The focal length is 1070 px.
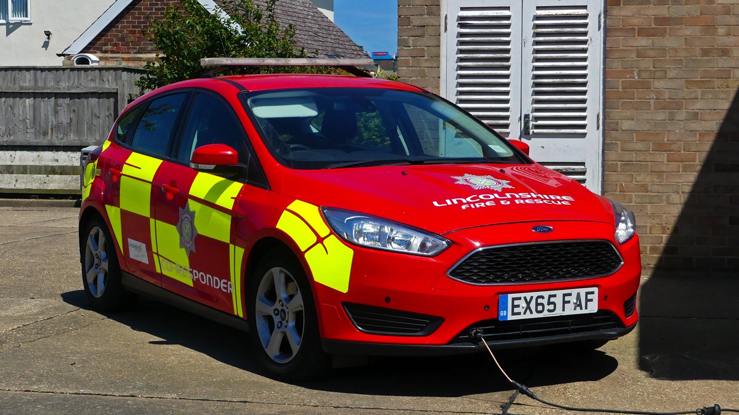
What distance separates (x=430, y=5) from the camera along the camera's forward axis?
897cm

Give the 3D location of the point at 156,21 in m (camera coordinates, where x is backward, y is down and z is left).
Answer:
(-12.84, -2.23, 2.55)

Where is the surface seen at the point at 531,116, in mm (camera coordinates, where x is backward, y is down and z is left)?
(-9023, -766, -1368)

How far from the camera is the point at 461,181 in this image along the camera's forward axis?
5.27m

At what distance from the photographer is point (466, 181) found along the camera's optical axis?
5.29 m

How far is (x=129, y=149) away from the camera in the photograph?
6930 mm

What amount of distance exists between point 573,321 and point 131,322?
3.15 meters

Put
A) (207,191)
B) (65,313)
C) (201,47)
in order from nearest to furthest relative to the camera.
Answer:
(207,191) → (65,313) → (201,47)

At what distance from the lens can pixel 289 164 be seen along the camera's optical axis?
5.43 m

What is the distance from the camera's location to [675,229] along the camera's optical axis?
28.5 ft

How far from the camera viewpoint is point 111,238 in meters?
6.91

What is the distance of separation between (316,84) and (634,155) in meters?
3.51

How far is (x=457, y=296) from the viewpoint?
469cm

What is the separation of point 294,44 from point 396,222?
9086mm

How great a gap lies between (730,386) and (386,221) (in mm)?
1886

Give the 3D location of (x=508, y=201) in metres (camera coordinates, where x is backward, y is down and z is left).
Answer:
(-5.02, -0.03, -0.65)

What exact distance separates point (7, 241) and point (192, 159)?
577cm

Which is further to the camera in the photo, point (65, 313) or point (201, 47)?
point (201, 47)

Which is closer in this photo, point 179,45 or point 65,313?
point 65,313

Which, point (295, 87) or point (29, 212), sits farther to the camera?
point (29, 212)

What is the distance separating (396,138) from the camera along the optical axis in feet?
19.5

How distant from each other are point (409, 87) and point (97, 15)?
2265 cm

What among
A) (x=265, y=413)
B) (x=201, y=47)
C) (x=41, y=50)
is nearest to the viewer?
(x=265, y=413)
